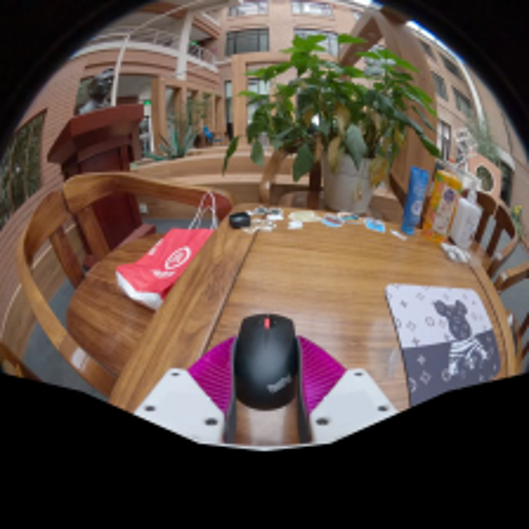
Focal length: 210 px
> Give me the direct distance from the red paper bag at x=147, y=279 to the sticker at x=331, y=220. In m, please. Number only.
0.458
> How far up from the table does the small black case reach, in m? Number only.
0.020
